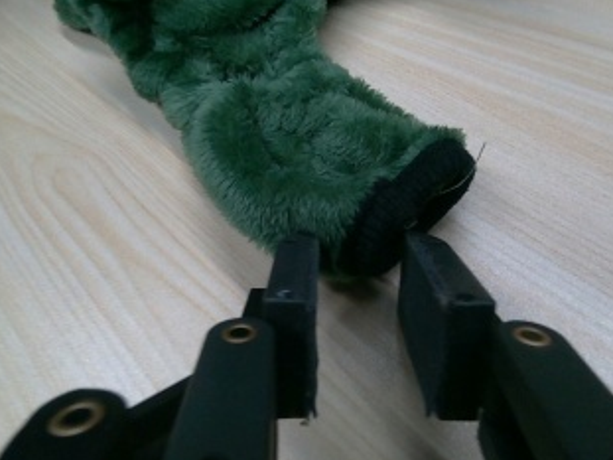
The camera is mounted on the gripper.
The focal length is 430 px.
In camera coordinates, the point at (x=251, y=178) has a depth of 10.1 cm.
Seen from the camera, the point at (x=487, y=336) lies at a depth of 6.8 cm.
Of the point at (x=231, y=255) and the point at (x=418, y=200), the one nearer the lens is the point at (x=418, y=200).
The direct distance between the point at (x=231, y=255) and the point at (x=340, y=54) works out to 9.0 cm.
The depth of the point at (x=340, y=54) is 16.5 cm.
